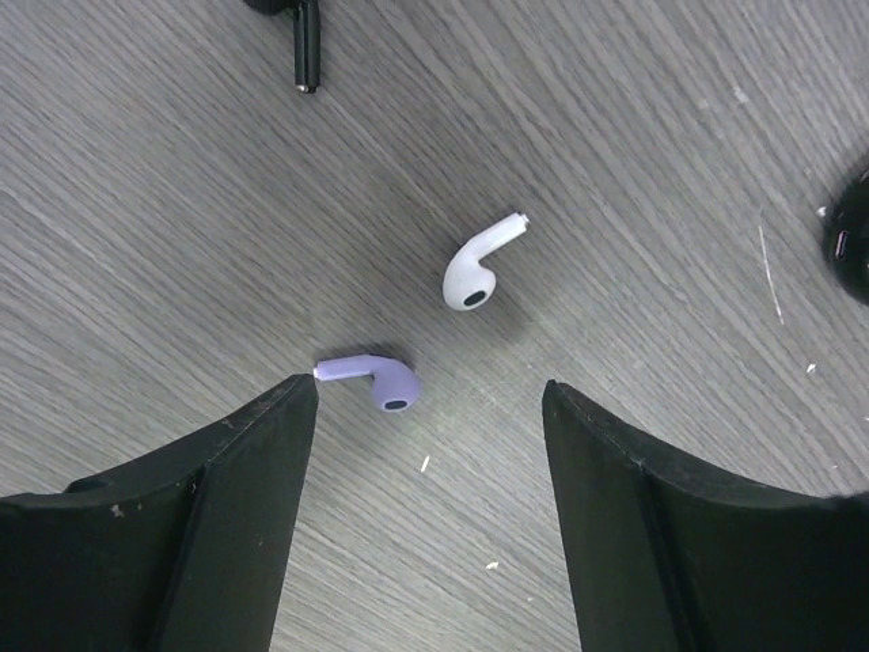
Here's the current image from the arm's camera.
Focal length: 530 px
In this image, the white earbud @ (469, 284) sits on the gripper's right.
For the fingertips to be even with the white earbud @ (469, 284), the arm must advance 0.020 m.
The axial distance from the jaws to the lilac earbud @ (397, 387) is 0.005 m.
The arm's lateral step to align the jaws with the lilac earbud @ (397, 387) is 0.009 m to the left.
